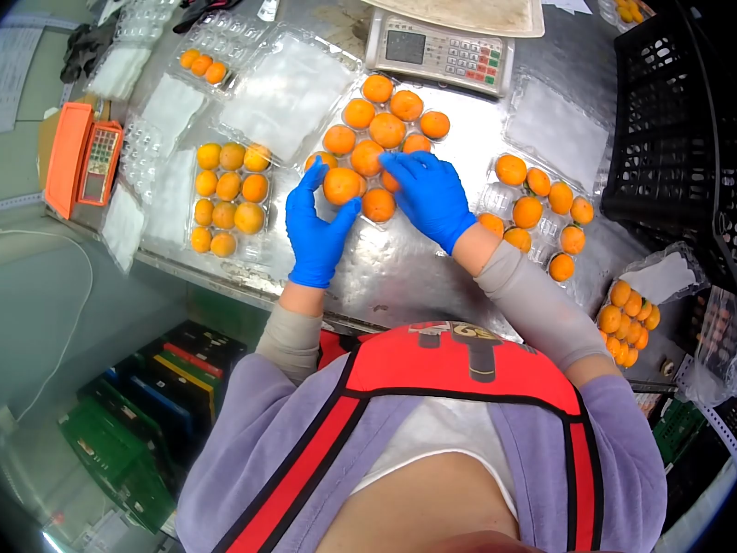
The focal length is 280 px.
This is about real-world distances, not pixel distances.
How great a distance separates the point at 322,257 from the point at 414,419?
0.224m

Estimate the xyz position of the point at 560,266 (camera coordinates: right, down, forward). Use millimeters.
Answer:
(322, -15, 395)

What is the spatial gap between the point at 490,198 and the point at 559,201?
0.118 meters

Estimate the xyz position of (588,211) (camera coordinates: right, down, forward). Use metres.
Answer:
(0.378, -0.109, 0.368)

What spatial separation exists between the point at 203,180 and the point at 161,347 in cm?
118.9

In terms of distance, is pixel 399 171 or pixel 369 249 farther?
pixel 369 249

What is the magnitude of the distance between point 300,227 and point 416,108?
251 mm

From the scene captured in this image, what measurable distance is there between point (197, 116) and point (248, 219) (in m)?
0.263

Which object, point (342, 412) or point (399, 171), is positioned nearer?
point (342, 412)

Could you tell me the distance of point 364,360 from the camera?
0.253 metres

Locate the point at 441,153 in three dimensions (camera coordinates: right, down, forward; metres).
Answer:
(0.117, -0.191, 0.407)

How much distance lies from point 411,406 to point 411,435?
25 millimetres

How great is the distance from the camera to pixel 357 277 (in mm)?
489

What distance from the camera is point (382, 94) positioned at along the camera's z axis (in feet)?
1.229

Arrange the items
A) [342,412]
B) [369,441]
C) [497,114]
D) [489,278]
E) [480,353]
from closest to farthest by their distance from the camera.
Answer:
[369,441]
[342,412]
[480,353]
[489,278]
[497,114]

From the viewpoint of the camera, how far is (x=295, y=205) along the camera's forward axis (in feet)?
1.109

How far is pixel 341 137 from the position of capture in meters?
0.398

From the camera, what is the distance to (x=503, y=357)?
0.239m

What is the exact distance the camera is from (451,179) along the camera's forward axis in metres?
0.351

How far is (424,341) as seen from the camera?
0.274 metres

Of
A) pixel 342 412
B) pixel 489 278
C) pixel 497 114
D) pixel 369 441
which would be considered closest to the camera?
pixel 369 441

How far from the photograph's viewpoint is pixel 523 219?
15.60 inches
